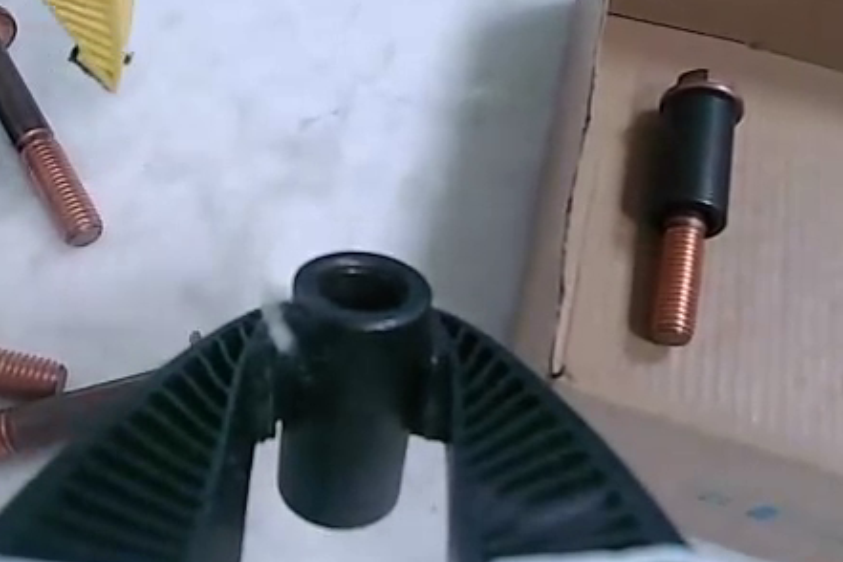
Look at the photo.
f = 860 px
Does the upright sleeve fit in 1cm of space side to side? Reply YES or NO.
NO
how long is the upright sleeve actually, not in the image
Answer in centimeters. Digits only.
4.1
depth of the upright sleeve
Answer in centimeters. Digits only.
12.4
